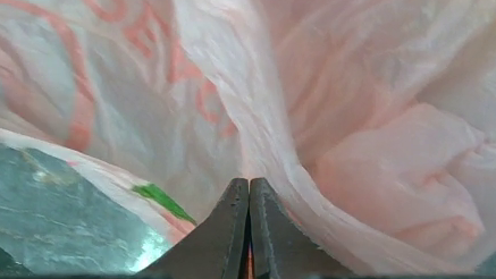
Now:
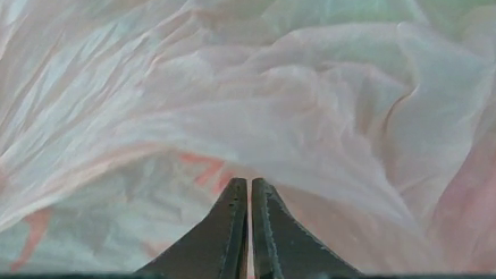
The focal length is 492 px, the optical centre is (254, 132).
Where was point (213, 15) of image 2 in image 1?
out of view
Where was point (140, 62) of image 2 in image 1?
out of view
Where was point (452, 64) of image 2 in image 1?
out of view
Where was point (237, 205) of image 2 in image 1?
on the gripper
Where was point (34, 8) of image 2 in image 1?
out of view
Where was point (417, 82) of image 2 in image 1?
out of view
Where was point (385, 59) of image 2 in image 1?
out of view
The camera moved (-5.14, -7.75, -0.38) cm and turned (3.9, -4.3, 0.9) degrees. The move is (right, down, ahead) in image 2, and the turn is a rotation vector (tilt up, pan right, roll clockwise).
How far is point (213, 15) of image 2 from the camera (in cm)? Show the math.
Match in image 1: out of view, so can't triangulate
Depth ≈ 17.7 cm
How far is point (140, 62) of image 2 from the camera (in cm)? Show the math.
Match in image 1: out of view, so can't triangulate
Depth ≈ 16.5 cm
